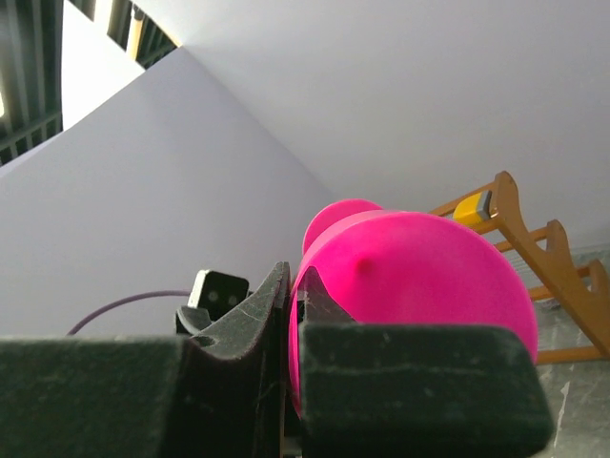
Input: Say the depth of the spot at pixel (435, 52). In cm, please.
Output: 62.8 cm.
Input: Please compute the straight-line distance between the spot at pixel (119, 234) and the spot at pixel (460, 48). In cm, please.
Output: 73.7 cm.
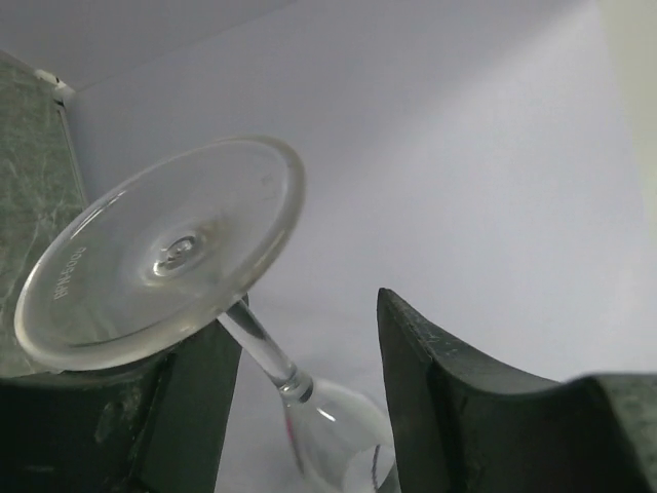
Input: Say the depth of the spot at pixel (594, 60). In cm, please.
Output: 60.0 cm.
Input: Please compute the straight-line distance between the spot at pixel (331, 34) and the spot at pixel (123, 40). In cm, please.
Output: 33.8 cm.
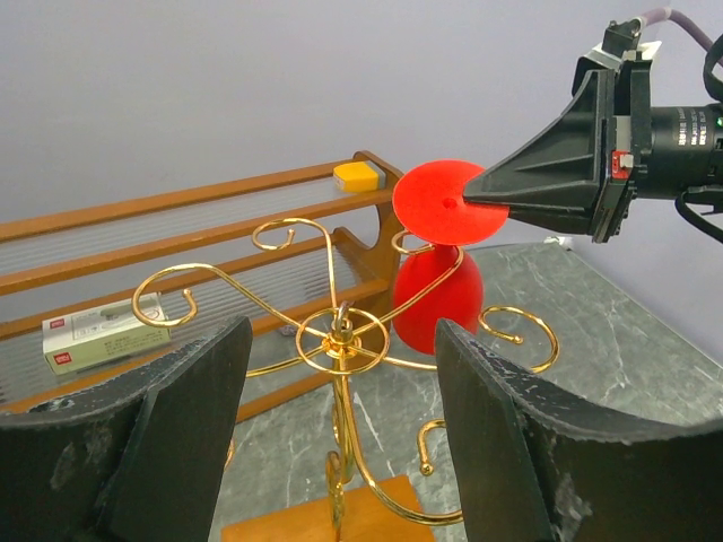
Input: Say the depth of the spot at pixel (442, 303). In cm, please.
Output: 35.2 cm.
Input: Please compute the straight-line distance between the spot at pixel (358, 107) and the spot at pixel (442, 303). In cm, please.
Output: 46.7 cm.
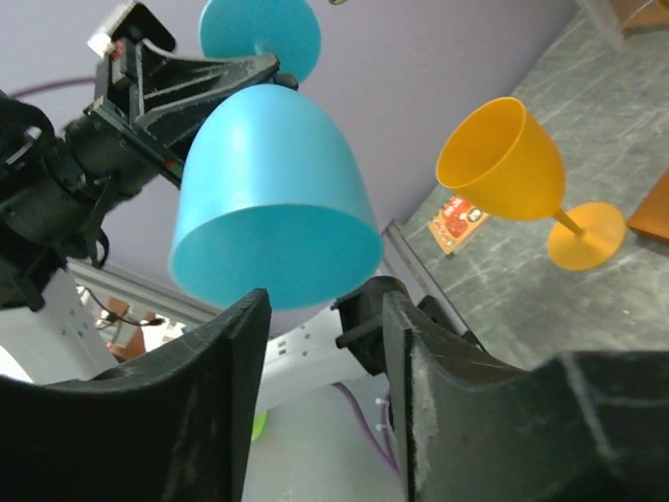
Input: Say the depth of the spot at pixel (87, 119). In cm, please.
Output: 24.3 cm.
Input: Please compute the straight-line distance between the spot at pixel (314, 349) and the spot at pixel (243, 426). In cm, please.
Output: 28.1 cm.
